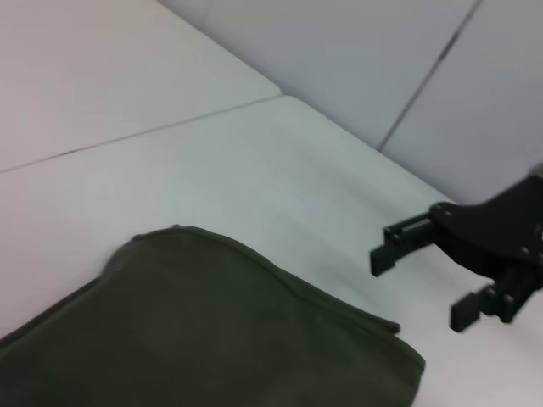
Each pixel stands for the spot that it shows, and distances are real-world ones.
Pixel (271, 87) lies at a distance from pixel (239, 304) of about 510 millimetres.
For pixel (253, 373) versus pixel (511, 131), closer to the camera is pixel (253, 373).
Pixel (440, 55) lies at roughly 728 millimetres from the camera.
Between pixel (62, 342) and pixel (511, 131), the distance is 642 millimetres.
